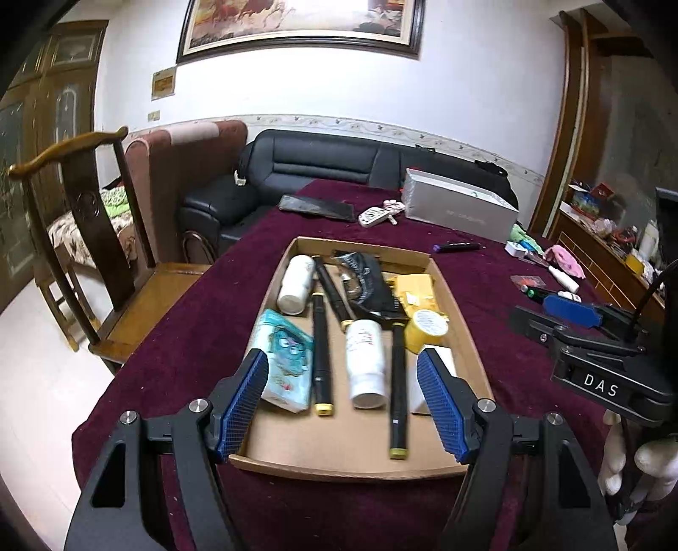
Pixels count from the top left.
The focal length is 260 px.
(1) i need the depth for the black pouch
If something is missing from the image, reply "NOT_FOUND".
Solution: about 11.1 inches
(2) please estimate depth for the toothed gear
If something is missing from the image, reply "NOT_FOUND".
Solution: NOT_FOUND
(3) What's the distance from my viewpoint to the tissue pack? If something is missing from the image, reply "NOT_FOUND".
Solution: about 7.3 inches
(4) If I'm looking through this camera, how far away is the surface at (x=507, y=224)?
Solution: about 21.0 inches
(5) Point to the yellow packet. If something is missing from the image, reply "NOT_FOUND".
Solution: (x=418, y=288)
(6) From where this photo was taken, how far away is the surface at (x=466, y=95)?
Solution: about 48.9 inches
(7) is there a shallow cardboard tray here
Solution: yes
